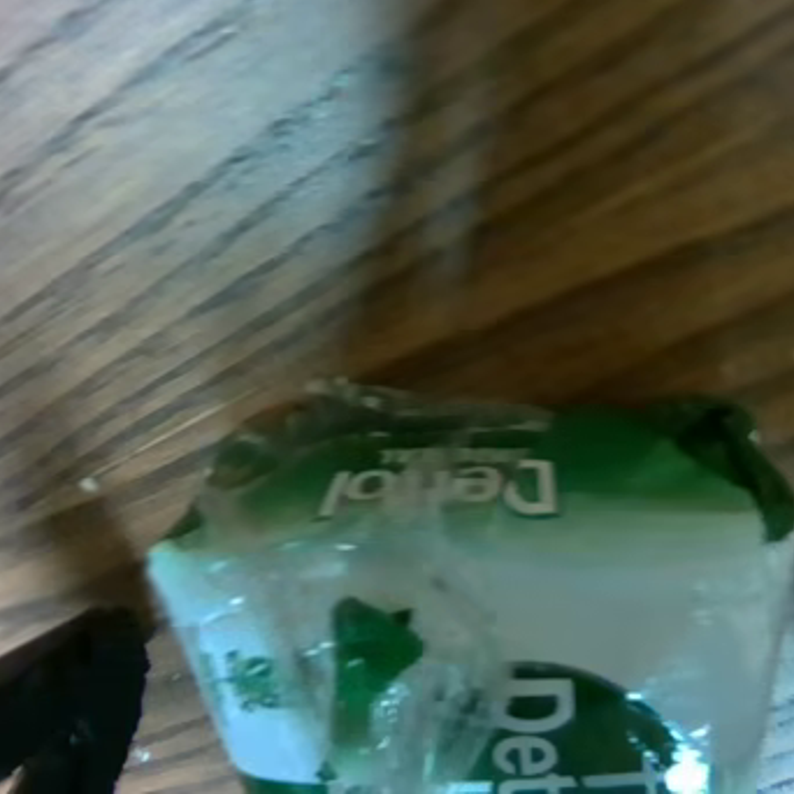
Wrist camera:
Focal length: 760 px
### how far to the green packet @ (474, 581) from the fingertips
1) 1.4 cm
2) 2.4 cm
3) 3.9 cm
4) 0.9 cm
3)

